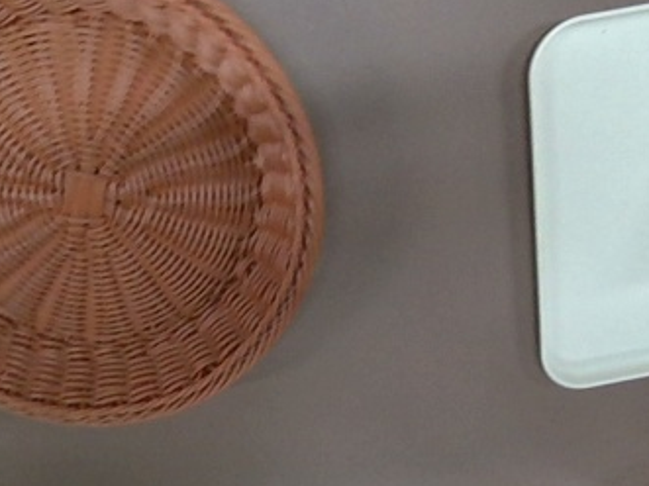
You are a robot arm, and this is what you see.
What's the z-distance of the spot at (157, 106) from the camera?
Roughly 47.2 cm

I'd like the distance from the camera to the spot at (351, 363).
Roughly 55.9 cm

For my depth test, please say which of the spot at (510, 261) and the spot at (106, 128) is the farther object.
The spot at (510, 261)

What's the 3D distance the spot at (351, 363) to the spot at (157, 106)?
Roughly 22.9 cm

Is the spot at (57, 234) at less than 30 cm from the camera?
Nope

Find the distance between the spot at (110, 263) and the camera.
Roughly 50.1 cm

